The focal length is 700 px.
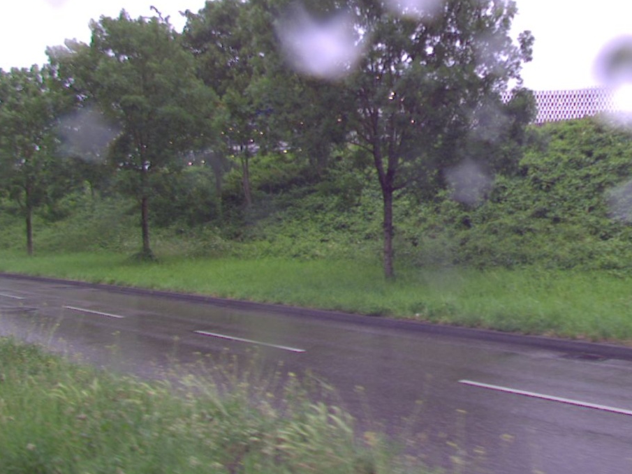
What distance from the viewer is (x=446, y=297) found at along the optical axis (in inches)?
525

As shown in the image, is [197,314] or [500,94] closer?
[500,94]

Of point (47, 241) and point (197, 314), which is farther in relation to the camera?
point (47, 241)

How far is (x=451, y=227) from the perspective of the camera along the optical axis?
24.8 m

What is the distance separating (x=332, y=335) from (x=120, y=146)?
16.8 meters

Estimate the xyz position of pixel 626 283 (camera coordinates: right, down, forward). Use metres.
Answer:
(6.97, 1.03, 14.78)

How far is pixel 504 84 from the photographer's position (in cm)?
1665

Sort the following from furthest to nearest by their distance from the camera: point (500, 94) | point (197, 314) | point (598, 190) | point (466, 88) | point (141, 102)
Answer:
1. point (141, 102)
2. point (598, 190)
3. point (197, 314)
4. point (500, 94)
5. point (466, 88)

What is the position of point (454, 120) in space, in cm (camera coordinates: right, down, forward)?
(328, -267, 1610)

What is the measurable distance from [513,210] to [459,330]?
12.8 meters

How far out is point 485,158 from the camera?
16.2m

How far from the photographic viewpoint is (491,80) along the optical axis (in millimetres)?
17089

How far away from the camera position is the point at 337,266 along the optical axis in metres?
24.3

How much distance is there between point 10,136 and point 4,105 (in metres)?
1.63

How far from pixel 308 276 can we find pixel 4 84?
2684 centimetres

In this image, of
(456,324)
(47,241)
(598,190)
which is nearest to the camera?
(456,324)

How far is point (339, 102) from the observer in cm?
1778

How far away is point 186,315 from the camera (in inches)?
796

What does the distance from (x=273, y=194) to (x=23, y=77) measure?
616 inches

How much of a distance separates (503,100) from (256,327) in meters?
8.06

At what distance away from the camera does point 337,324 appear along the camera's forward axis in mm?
14224

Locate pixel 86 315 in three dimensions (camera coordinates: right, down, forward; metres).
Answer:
(-4.74, 1.60, 16.04)

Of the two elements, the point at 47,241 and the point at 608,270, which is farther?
the point at 47,241
